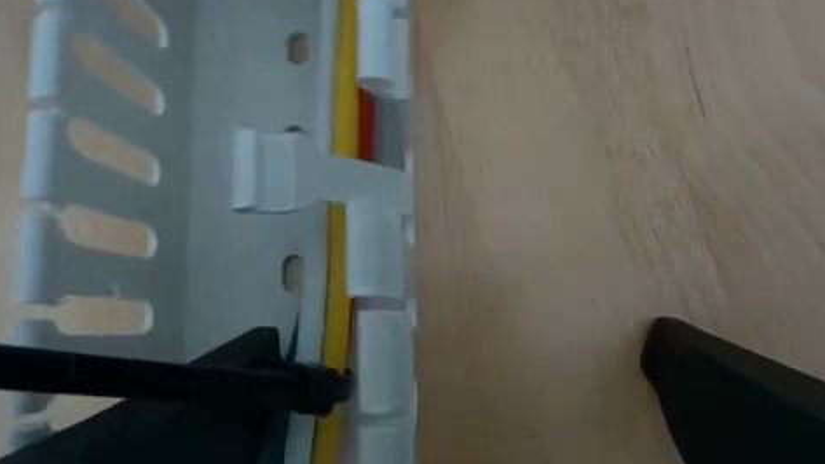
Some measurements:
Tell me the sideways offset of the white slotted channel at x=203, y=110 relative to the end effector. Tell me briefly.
Around 0.051 m left.

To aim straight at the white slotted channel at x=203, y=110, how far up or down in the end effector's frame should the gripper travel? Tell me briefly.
Move 0.044 m up.

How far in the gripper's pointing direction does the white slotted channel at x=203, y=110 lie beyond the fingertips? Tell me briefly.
0.016 m or so.

